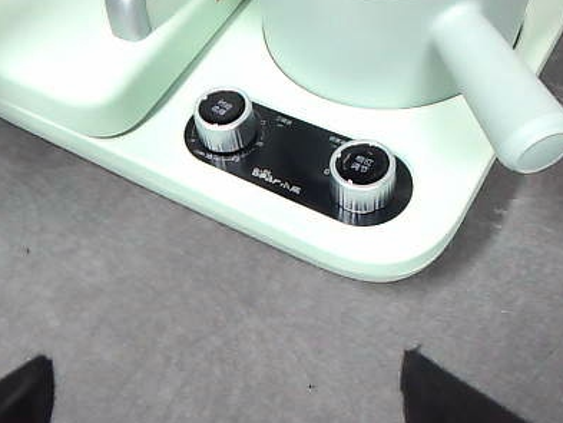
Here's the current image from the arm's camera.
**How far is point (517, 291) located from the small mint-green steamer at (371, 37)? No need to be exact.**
16 cm

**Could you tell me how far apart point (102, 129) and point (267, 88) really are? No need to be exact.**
10 cm

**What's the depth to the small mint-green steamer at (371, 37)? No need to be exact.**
33 cm

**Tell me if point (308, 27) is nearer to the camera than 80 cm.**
Yes

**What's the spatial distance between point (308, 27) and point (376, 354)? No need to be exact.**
18 cm

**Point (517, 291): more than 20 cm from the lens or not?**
Yes

